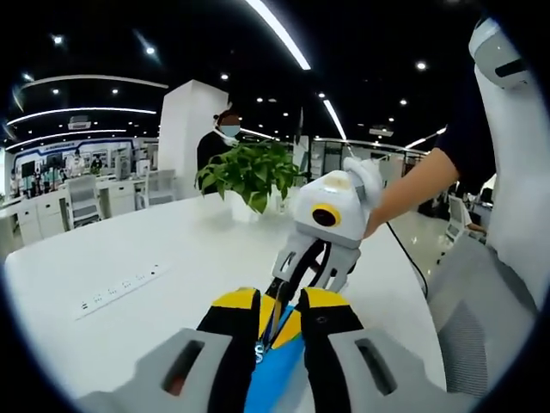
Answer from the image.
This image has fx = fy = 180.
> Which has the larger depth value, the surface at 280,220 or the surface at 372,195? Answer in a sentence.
Comparing the surface at 372,195 and the surface at 280,220, the more distant object is the surface at 280,220.
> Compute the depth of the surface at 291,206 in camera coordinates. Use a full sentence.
The distance from the camera to the surface at 291,206 comes out to 1.042 m.
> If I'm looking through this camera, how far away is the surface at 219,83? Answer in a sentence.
Measured from the camera, the surface at 219,83 is 3.073 m away.
